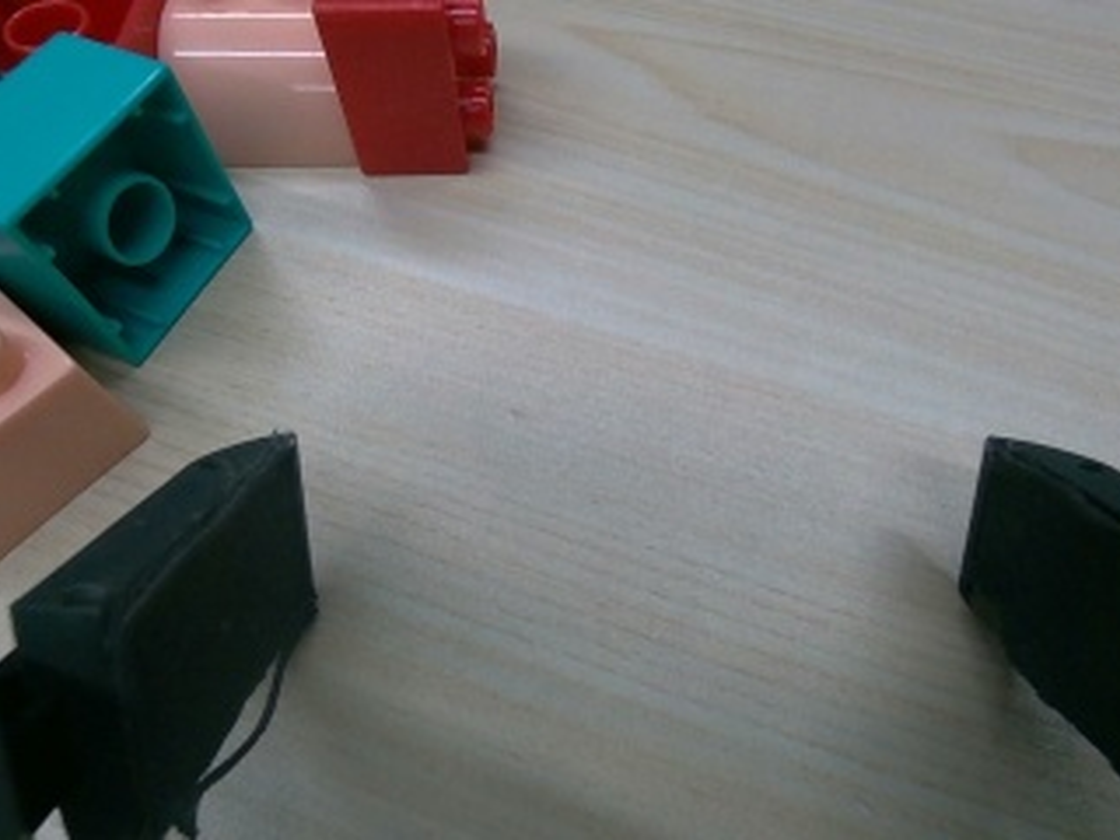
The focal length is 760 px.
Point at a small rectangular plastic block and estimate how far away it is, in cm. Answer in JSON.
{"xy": [68, 183], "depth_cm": 9.9}
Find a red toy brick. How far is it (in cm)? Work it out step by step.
Location: (414, 47)
Edges: (337, 87), (491, 87)
Size in pixels = 491 - 337 = 154 px
Physical size ≈ 2.5 cm
Depth = focal length · physical size / size in pixels = 760 · 2.5 / 154 = 12.3 cm
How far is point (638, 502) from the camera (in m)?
0.11
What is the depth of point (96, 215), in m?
0.10
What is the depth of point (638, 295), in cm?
12.4
